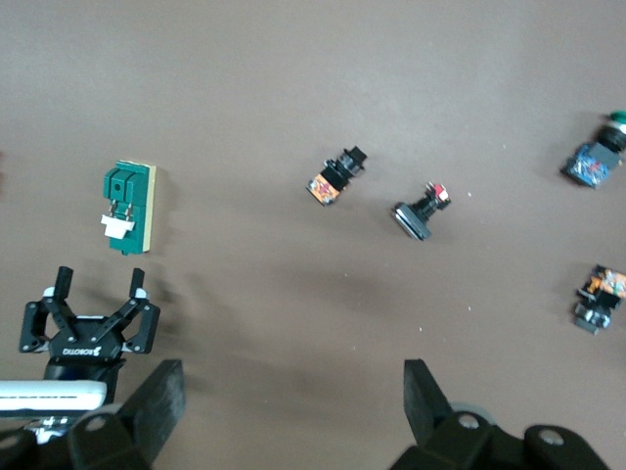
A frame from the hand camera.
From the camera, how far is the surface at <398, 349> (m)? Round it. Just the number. 0.51
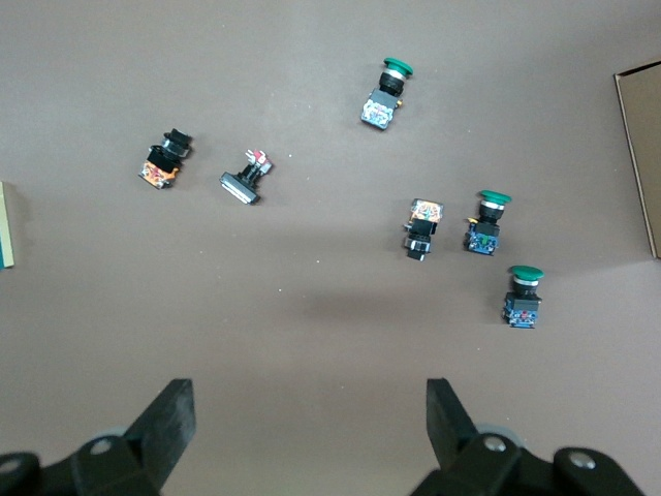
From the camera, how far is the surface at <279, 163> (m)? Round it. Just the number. 0.53
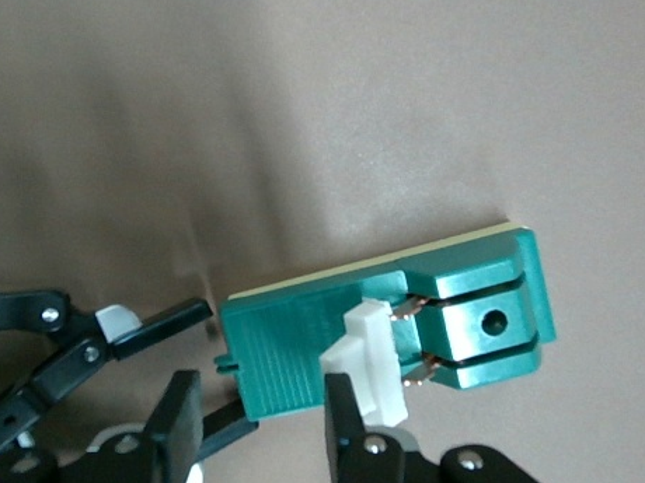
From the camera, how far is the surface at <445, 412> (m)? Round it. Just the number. 0.24
